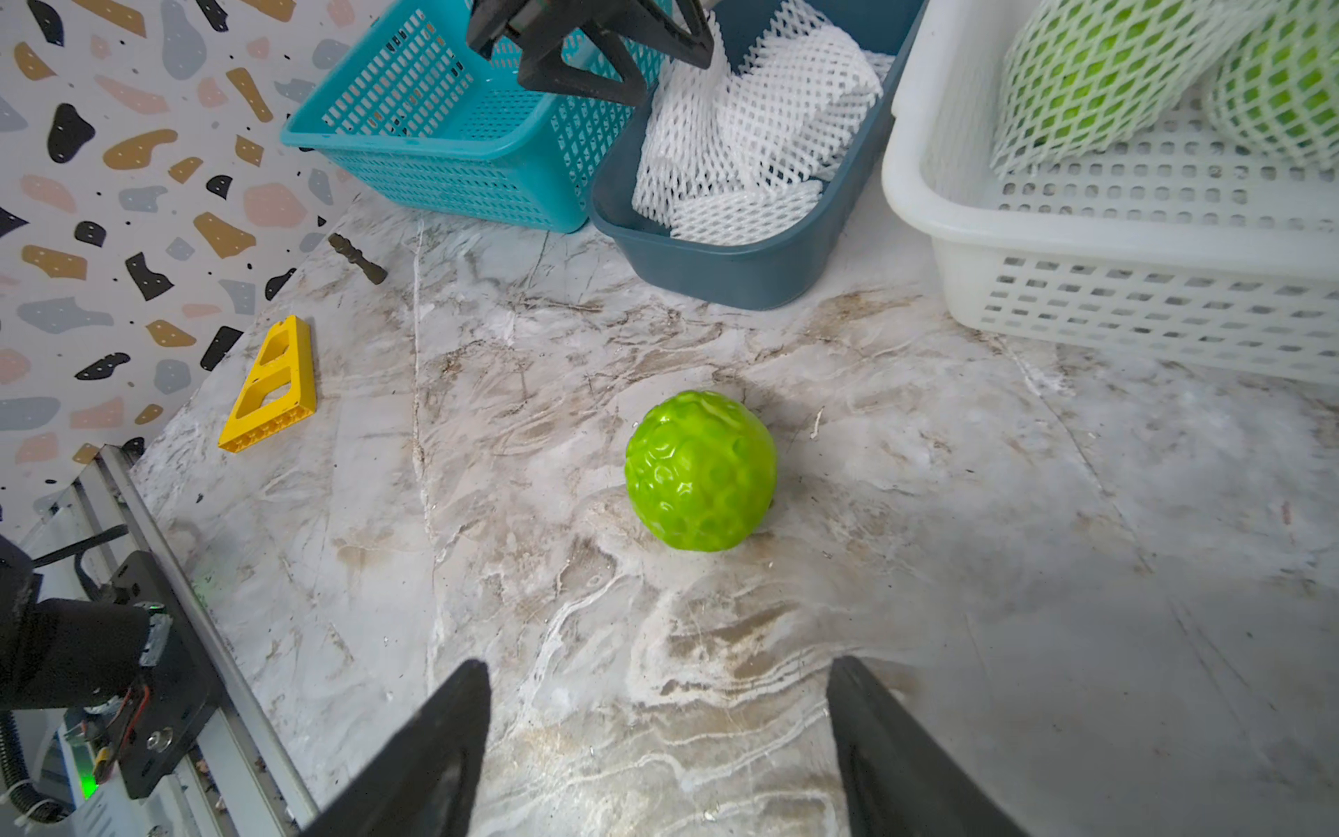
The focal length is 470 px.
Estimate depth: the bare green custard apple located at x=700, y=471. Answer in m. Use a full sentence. The z-distance from the camera to the bare green custard apple located at x=700, y=471 is 0.201 meters.
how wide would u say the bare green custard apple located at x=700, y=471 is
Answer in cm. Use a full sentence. The true width of the bare green custard apple located at x=700, y=471 is 7.0 centimeters.
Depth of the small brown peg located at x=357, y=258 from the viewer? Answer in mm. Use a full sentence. The small brown peg located at x=357, y=258 is at a depth of 454 millimeters.
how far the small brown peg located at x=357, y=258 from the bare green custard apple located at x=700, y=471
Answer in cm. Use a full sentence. The distance separating the small brown peg located at x=357, y=258 and the bare green custard apple located at x=700, y=471 is roughly 43.3 centimeters.
